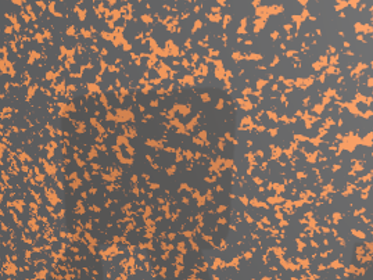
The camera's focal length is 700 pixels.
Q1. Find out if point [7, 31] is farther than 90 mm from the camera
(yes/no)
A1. Yes

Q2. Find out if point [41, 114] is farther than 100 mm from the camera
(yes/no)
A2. Yes

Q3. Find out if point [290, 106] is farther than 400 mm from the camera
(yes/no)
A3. No

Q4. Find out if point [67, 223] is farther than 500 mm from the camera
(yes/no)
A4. No

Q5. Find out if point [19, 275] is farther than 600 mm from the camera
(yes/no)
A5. No

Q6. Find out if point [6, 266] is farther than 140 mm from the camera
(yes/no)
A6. Yes

